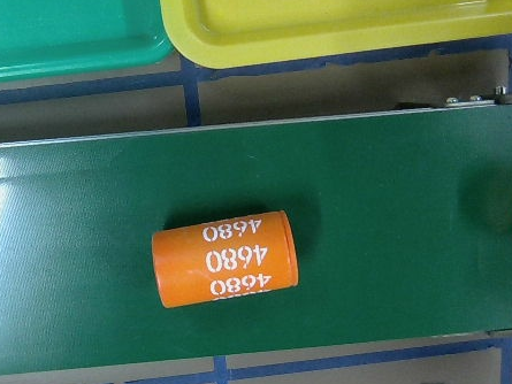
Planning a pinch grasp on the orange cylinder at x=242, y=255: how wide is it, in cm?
4.5 centimeters
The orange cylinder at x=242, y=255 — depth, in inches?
12.0 inches
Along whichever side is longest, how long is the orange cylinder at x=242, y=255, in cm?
8.1 centimeters
